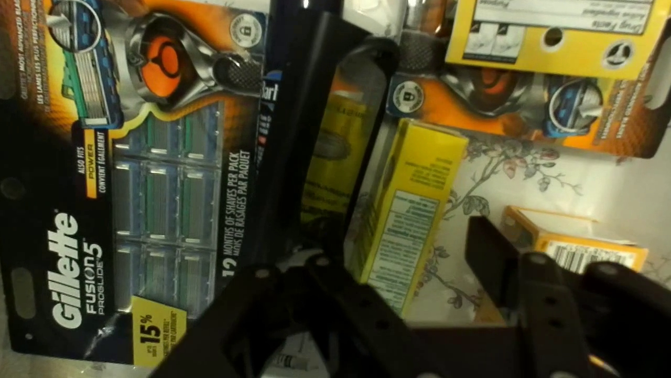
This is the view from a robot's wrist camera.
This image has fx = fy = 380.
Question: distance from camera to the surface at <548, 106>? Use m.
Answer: The surface at <548, 106> is at a depth of 0.178 m.

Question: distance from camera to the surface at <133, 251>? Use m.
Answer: The surface at <133, 251> is at a depth of 0.207 m.

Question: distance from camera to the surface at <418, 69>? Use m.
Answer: The surface at <418, 69> is at a depth of 0.175 m.

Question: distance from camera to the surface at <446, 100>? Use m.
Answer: The surface at <446, 100> is at a depth of 0.179 m.

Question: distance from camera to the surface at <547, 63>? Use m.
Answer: The surface at <547, 63> is at a depth of 0.154 m.

